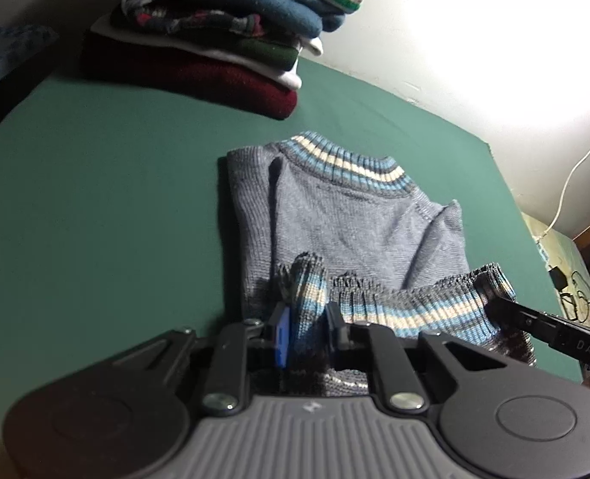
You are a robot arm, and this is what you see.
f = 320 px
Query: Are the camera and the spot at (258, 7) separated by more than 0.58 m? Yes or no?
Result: No.
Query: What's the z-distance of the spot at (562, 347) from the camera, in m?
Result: About 0.151 m.
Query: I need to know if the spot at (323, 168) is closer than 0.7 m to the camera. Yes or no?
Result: Yes.
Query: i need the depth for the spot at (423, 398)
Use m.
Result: About 0.057 m.
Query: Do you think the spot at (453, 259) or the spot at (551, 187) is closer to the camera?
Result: The spot at (453, 259).
